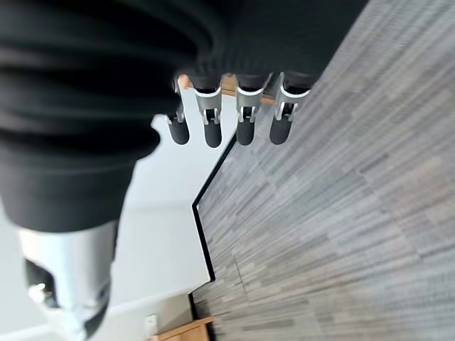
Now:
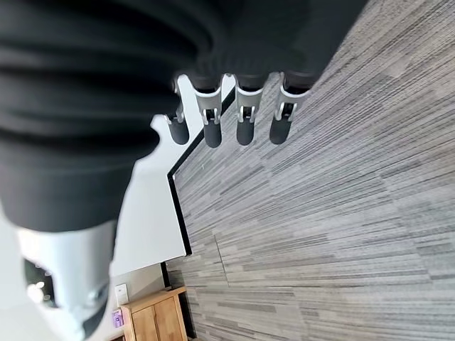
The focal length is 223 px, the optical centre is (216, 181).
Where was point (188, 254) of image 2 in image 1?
[212, 280]
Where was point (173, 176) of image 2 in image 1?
[197, 206]
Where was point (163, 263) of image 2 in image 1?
[191, 295]
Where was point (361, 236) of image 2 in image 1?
[355, 229]
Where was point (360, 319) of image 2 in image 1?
[369, 314]
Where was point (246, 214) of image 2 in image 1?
[259, 229]
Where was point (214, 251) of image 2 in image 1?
[234, 272]
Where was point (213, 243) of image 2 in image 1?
[233, 264]
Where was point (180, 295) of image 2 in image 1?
[207, 325]
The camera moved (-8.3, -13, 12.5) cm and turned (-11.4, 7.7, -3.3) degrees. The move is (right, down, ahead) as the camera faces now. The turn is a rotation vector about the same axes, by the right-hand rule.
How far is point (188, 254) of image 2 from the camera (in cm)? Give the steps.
In image 1: (212, 280)
Lens distortion: small
Corrected for the turn = (212, 280) rotated by (11.4, -7.7, 3.3) degrees = (179, 230)
Parallax in y = 230 - 254 = -24 px
Pixels from centre = 230 - 181 = 49 px
Depth = (focal length * move down - pixels from centre * move ahead) / parallax = (223 * (-13) - 49 * 12.5) / (-24) = (-2899 - 612.5) / (-24) = -3511.5 / (-24) = 146.3 cm
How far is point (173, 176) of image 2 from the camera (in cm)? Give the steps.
In image 1: (197, 206)
Lens distortion: small
Corrected for the turn = (197, 206) rotated by (11.4, -7.7, 3.3) degrees = (166, 159)
Parallax in y = 159 - 176 = -17 px
Pixels from centre = 159 - 181 = -22 px
Depth = (focal length * move down - pixels from centre * move ahead) / parallax = (223 * (-13) - (-22) * 12.5) / (-17) = (-2899 - (-275)) / (-17) = -2624 / (-17) = 154.4 cm
